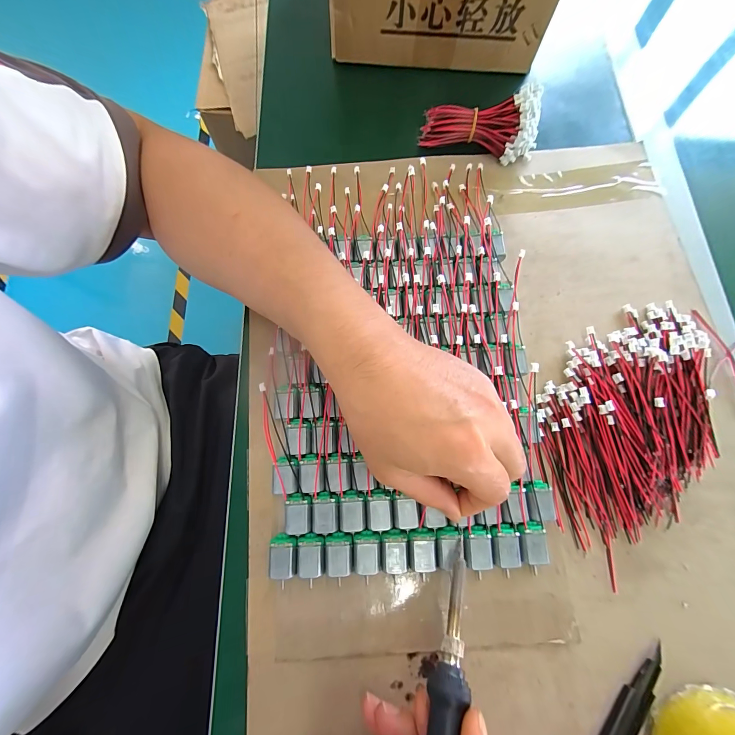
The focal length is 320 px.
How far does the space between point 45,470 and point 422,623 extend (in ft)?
0.994

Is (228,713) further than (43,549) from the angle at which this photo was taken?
No

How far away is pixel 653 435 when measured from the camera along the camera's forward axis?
23.9 centimetres

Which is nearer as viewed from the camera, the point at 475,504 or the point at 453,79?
the point at 475,504

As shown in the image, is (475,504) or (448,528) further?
(448,528)

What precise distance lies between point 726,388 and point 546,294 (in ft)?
0.532

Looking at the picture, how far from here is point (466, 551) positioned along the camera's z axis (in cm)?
22.6

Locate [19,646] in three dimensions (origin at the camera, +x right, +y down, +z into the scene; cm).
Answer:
(-22.3, 17.9, 20.9)

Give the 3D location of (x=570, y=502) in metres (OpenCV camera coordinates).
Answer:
(0.153, 0.102, 0.246)

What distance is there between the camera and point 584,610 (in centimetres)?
22.6

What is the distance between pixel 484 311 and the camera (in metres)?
0.274

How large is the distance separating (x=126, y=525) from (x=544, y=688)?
14.08 inches

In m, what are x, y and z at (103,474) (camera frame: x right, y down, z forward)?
(-0.238, 0.097, 0.293)

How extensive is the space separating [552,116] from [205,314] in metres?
1.106

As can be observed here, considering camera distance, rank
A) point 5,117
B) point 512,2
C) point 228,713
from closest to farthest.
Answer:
point 5,117
point 228,713
point 512,2

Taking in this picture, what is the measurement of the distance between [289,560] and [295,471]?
5.8 centimetres

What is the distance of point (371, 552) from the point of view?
0.224 metres

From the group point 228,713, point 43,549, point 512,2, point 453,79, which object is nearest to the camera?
point 228,713

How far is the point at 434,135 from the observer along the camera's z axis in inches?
12.78

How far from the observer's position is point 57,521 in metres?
0.253

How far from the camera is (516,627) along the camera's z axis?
0.224 m

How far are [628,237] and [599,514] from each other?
0.255 meters

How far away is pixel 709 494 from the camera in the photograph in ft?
0.815
